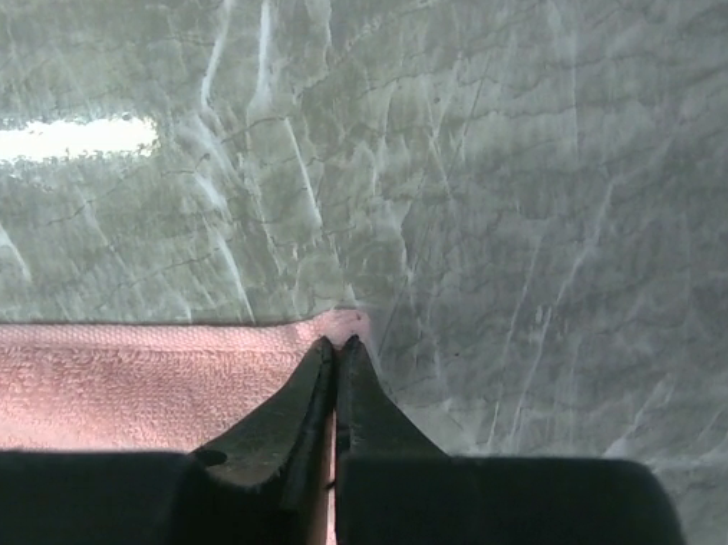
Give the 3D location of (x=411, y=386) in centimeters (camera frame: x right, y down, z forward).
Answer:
(1.3, 3.2, 15.6)

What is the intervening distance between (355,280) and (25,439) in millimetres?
103

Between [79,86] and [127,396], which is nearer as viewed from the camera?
[79,86]

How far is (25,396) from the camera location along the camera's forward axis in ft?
0.496

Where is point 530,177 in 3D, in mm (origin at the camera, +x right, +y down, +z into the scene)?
(41, -24, 141)

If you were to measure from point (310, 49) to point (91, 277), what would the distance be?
0.080 m

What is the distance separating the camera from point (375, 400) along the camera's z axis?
0.100 metres

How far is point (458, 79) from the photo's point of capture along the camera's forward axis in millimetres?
134

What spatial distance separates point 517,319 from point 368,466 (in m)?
0.125

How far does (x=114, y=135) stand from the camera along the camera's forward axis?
13.5 centimetres

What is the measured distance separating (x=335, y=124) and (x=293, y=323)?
52mm

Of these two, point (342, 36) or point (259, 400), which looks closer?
point (342, 36)

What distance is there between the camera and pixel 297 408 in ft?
0.316

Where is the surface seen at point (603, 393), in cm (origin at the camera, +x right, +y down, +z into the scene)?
(6.8, 3.4, 15.9)

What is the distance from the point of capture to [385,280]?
5.79 inches

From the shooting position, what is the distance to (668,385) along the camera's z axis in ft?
0.521

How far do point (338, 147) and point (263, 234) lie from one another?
0.029m

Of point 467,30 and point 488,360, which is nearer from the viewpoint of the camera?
point 467,30

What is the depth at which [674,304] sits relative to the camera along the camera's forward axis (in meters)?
0.152

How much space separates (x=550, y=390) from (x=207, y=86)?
4.74 inches

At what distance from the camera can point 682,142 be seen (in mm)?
140
